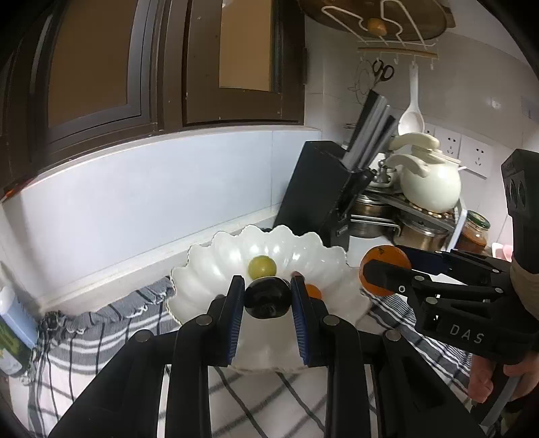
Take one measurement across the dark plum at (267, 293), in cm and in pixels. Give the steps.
Physical size ≈ 2.6 cm
Edge pixels: (267, 276), (267, 319)
Apparent size = 319 − 276 = 43 px
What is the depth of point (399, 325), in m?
0.262
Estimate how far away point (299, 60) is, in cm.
43.9
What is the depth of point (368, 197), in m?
0.442
